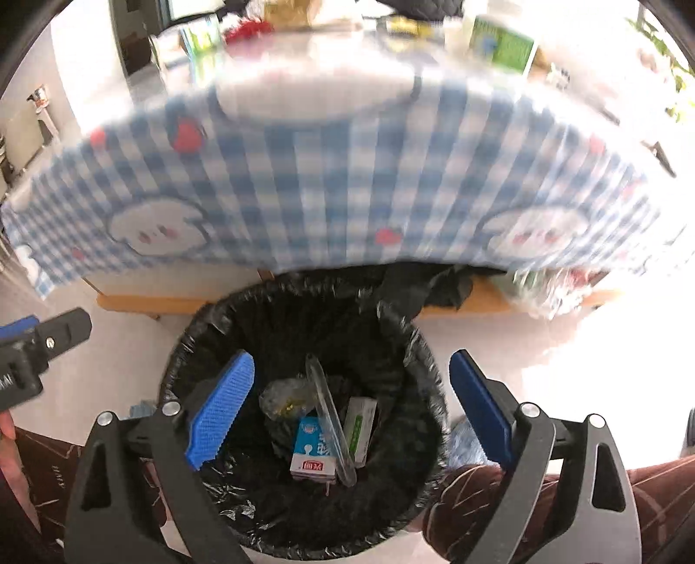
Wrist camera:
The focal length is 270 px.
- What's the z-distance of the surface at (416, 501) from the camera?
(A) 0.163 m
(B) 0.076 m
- (A)
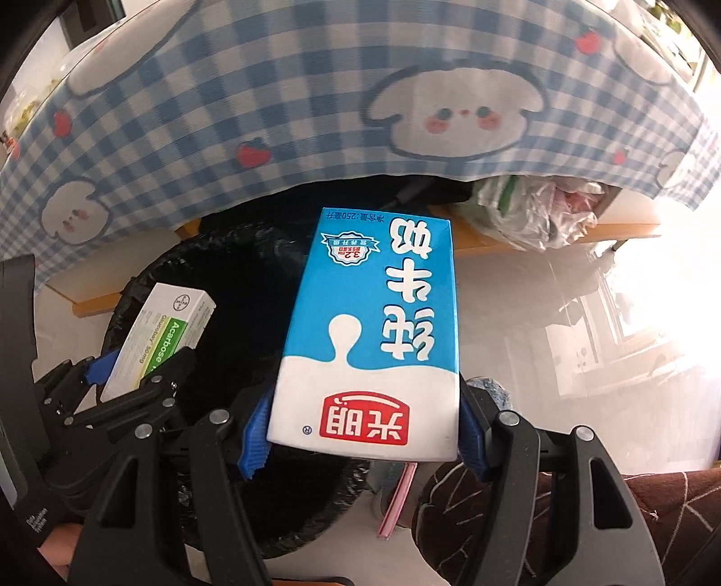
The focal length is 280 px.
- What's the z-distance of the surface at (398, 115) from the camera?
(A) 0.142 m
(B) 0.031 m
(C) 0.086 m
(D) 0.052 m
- (A)
